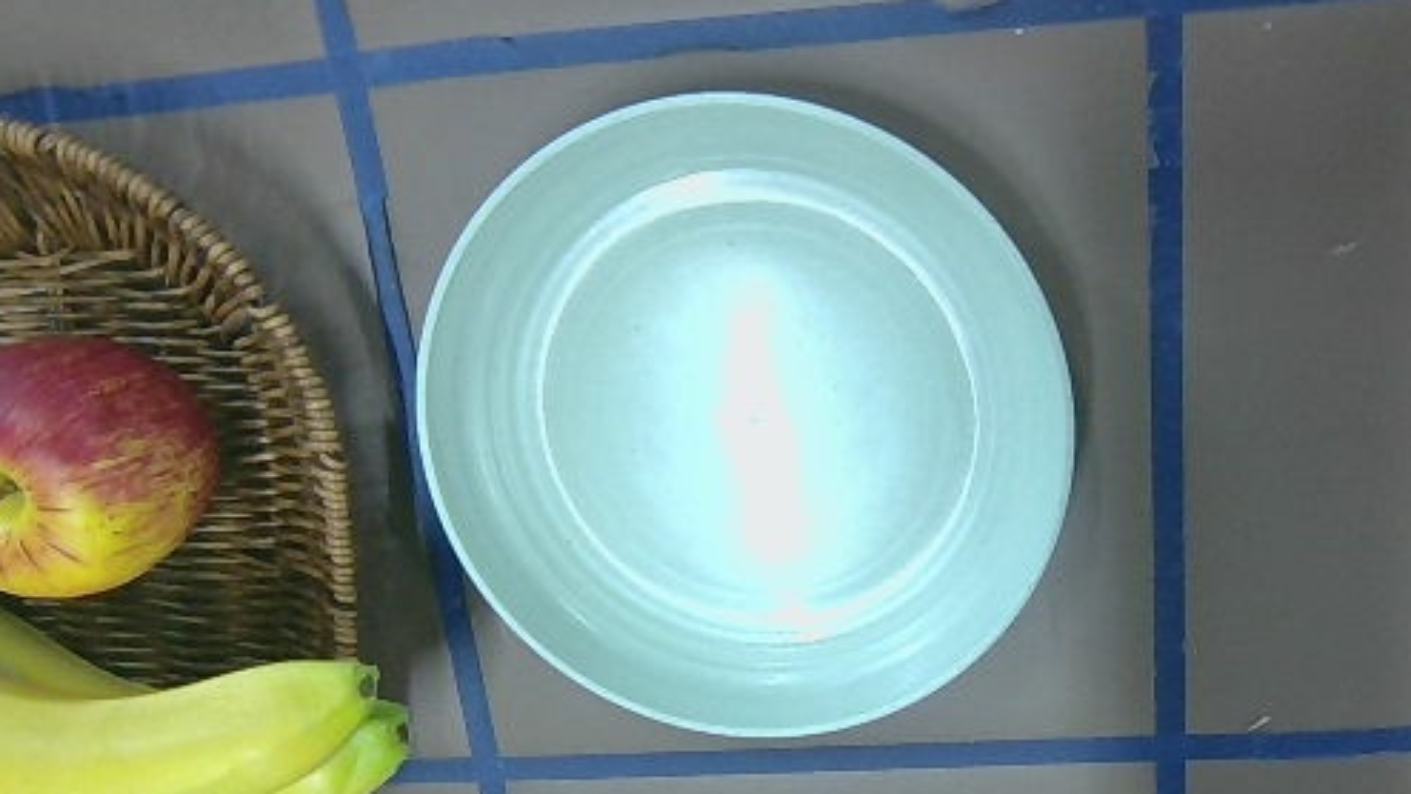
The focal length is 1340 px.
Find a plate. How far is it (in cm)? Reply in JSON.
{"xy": [746, 401], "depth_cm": 40.8}
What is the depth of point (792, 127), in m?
0.366
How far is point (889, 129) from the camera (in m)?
0.385
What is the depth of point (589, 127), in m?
0.365
